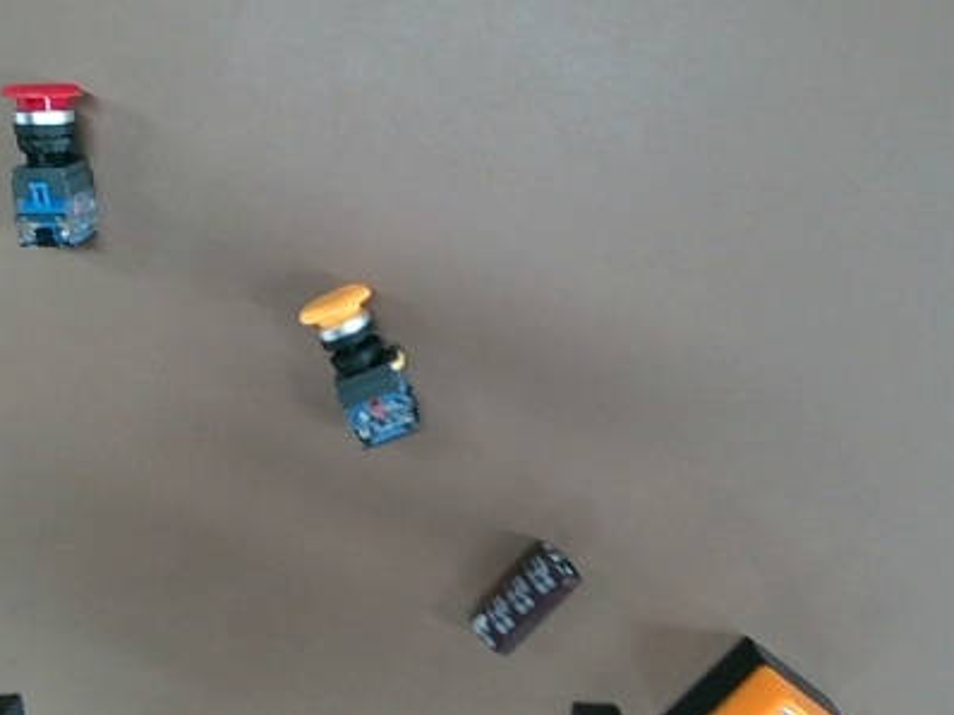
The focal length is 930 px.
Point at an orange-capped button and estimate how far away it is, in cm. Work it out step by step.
Position in the image: (363, 368)
Endpoints: (330, 292), (398, 437)
Size in the image = sqrt((398 - 330)^2 + (437 - 292)^2) = 160 px
Real size ≈ 8.3 cm
Distance from the camera = focal length * real size / size in the image = 930 * 8.3 / 160 = 48.2 cm
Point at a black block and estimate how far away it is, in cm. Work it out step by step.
Position in the image: (523, 598)
Endpoints: (479, 638), (564, 553)
Size in the image = sqrt((564 - 479)^2 + (638 - 553)^2) = 120 px
Real size ≈ 6.7 cm
Distance from the camera = focal length * real size / size in the image = 930 * 6.7 / 120 = 51.9 cm
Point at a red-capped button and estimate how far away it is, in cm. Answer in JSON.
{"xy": [46, 169], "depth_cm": 45.1}
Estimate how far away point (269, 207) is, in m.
0.48
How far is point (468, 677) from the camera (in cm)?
55.3
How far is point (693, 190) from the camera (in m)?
0.47
